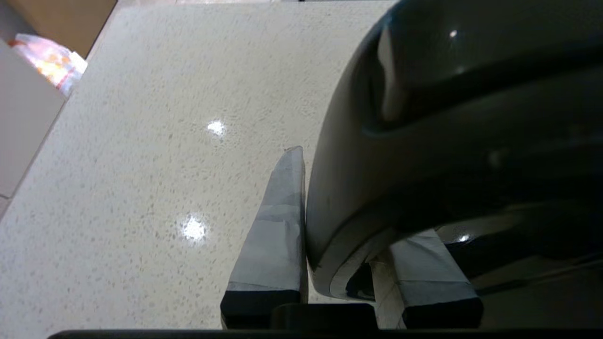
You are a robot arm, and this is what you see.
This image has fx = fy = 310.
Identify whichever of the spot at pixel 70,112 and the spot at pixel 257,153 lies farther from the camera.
The spot at pixel 70,112 is further.

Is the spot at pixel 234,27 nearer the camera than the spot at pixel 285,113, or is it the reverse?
That's the spot at pixel 285,113.

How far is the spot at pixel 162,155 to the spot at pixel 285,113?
14.1 cm

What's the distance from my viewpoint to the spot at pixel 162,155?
The camera is 33.1 cm from the spot at pixel 162,155.

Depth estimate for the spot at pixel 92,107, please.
That's 37.3 cm.

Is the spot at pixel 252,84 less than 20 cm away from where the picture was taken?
nope

